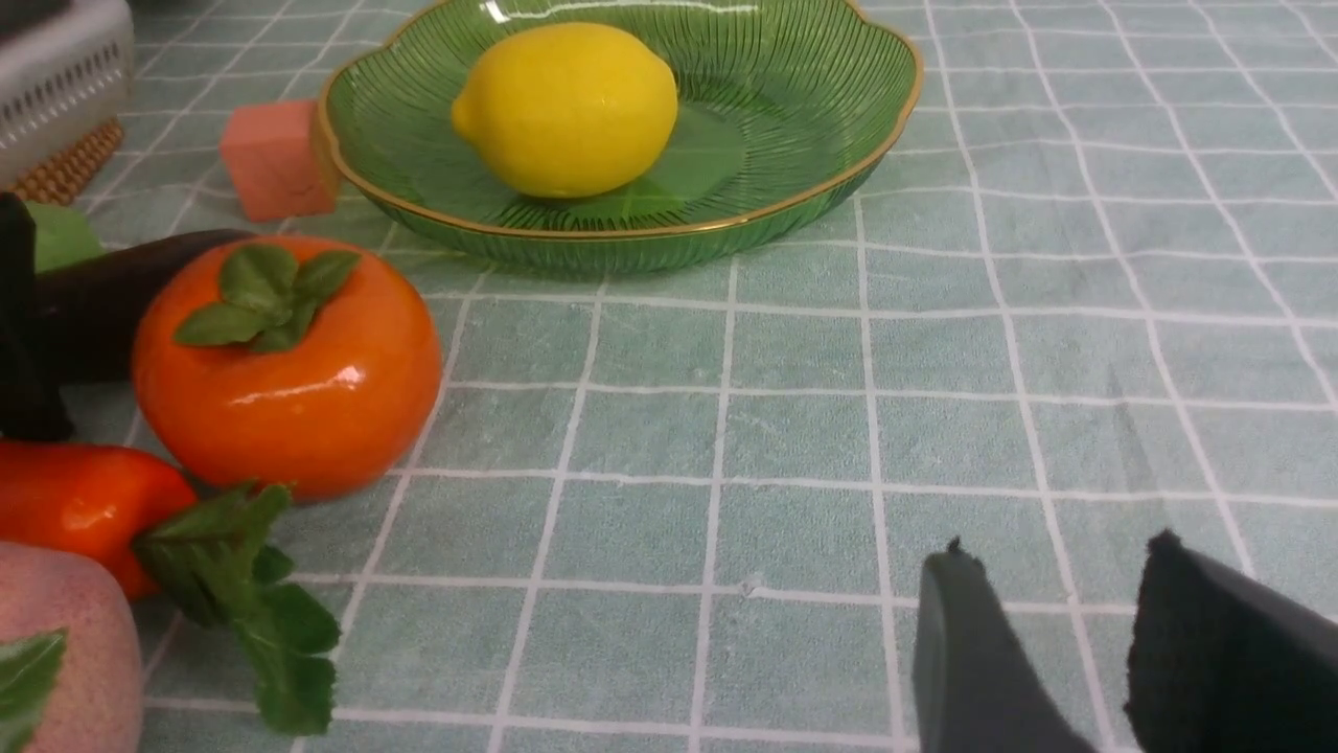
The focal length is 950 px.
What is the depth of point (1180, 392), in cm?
31.1
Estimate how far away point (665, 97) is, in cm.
38.5
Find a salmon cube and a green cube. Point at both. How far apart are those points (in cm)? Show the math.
Salmon cube: at (277, 156), depth ≈ 38.8 cm
Green cube: at (59, 235), depth ≈ 34.9 cm
Gap in the image plane ≈ 7.4 cm
Depth gap = 38.8 − 34.9 = 3.9 cm
Total distance = √(gap in the image plane² + depth gap²) = √(7.4² + 3.9²) = 8.4 cm
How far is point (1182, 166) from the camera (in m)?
0.411
